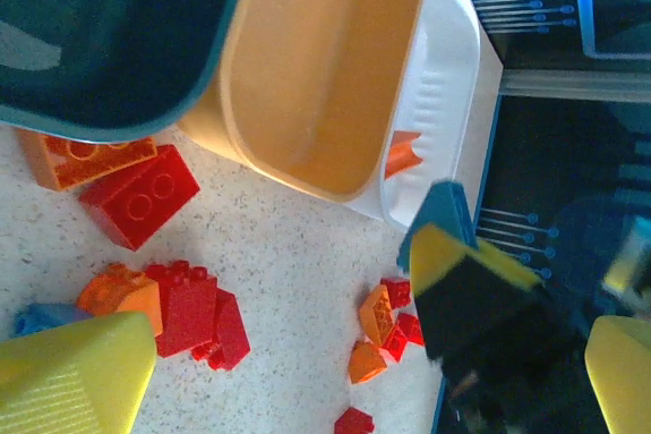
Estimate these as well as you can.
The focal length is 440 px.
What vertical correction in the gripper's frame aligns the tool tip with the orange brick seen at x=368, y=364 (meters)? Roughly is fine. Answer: down 0.32
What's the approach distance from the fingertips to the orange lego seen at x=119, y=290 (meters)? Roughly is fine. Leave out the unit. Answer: 0.09
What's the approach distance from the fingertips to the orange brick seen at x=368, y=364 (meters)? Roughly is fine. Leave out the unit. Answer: 0.25
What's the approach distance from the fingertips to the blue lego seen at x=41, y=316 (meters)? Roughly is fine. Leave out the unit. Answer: 0.07
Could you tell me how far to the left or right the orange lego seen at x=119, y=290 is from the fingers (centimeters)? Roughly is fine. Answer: left 12
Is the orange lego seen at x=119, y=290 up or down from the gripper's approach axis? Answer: down
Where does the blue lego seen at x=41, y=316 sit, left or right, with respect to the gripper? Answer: left
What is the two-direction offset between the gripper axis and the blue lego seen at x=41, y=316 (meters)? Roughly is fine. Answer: left 0.14 / down 0.07
